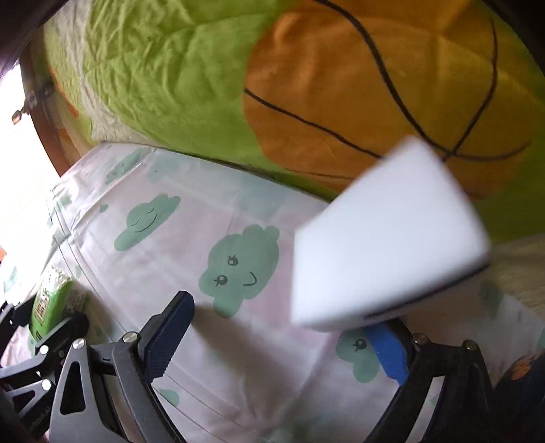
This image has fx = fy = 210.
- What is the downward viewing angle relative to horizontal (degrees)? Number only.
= 50
